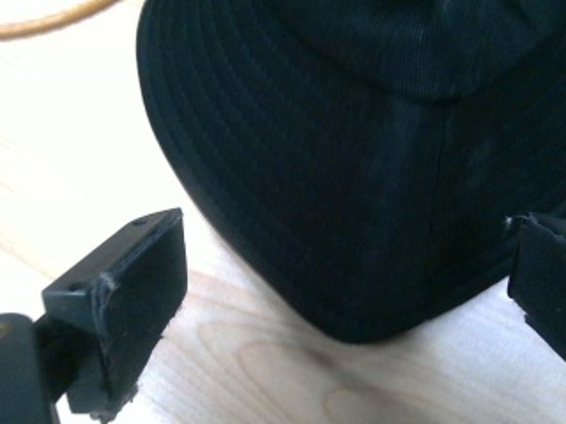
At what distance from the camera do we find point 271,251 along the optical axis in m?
0.134

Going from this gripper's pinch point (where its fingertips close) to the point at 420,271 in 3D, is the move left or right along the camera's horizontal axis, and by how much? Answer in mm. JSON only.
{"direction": "right", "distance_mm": 30}

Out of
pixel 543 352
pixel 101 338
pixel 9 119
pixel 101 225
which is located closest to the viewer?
pixel 101 338

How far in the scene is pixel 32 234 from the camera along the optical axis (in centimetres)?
14.6

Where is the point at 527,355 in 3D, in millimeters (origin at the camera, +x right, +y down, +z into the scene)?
(79, 46, 118)

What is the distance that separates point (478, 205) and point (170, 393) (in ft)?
0.397

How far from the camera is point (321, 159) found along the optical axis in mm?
144

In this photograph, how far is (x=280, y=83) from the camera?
159mm

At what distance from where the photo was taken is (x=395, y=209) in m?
0.132

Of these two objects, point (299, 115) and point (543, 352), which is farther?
point (299, 115)

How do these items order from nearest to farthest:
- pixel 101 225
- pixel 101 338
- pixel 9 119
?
1. pixel 101 338
2. pixel 101 225
3. pixel 9 119

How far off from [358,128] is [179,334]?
0.318ft

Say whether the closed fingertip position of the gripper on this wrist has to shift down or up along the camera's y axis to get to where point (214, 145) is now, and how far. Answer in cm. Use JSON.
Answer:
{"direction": "up", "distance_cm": 3.3}

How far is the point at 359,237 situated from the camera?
0.131 meters

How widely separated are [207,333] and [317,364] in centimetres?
3.7

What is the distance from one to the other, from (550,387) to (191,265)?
12.3 centimetres

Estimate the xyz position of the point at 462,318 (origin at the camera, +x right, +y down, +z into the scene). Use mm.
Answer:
(60, 36, 125)

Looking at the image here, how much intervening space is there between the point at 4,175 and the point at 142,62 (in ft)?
0.246

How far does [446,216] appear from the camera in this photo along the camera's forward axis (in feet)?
0.436

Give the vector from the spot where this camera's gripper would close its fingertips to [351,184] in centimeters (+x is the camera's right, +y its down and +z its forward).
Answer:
(0.8, -1.6, 2.7)

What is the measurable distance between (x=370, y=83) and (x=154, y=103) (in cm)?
9.2

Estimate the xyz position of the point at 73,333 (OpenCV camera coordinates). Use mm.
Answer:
(-34, 20, 65)

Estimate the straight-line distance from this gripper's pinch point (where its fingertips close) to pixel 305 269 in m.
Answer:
0.025

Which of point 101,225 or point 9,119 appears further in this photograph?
point 9,119

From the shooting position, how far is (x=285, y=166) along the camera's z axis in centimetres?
14.5

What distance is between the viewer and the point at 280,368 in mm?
121

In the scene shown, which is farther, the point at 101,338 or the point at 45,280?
the point at 45,280
